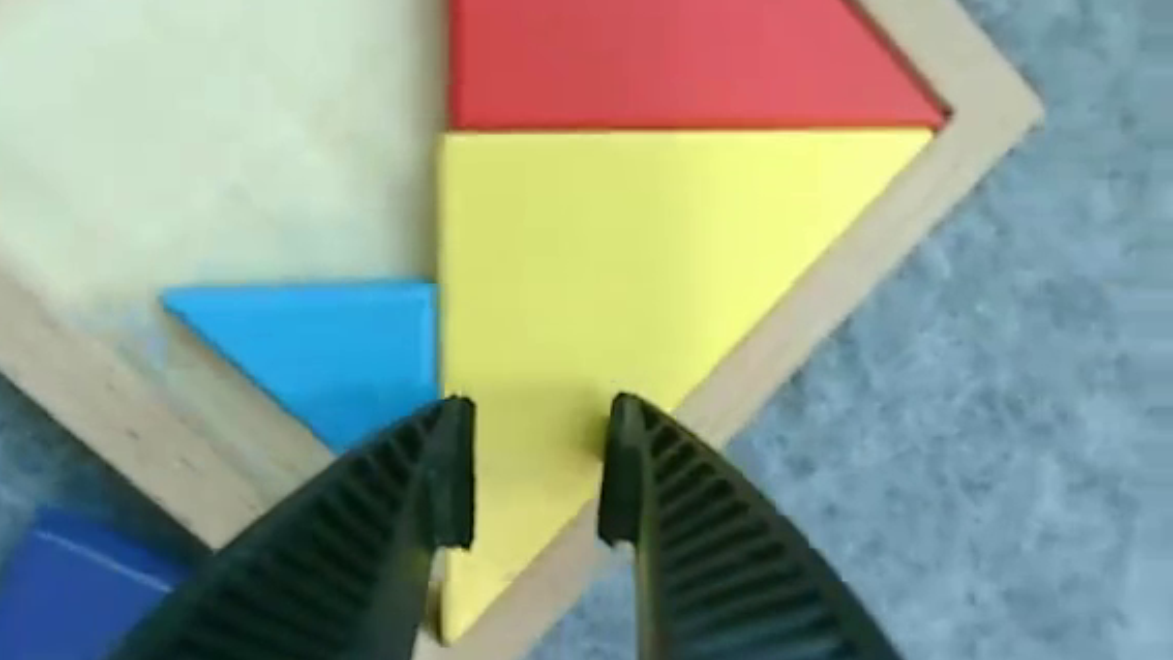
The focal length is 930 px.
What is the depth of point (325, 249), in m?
0.127
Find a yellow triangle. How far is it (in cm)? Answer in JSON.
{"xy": [615, 274], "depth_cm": 12.7}
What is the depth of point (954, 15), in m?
0.131
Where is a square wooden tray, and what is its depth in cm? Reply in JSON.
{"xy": [121, 87], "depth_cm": 12.1}
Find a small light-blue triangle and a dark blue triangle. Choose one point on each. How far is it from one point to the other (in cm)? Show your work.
Small light-blue triangle: pixel (315, 344), depth ≈ 12.3 cm
Dark blue triangle: pixel (46, 603), depth ≈ 12.4 cm
Offset across the image ≈ 5.0 cm
Depth offset = 12.4 - 12.3 = 0.1 cm
Distance = √(offset across the image² + depth offset²) = √(5.0² + 0.1²) = 5.0 cm
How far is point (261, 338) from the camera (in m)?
0.122
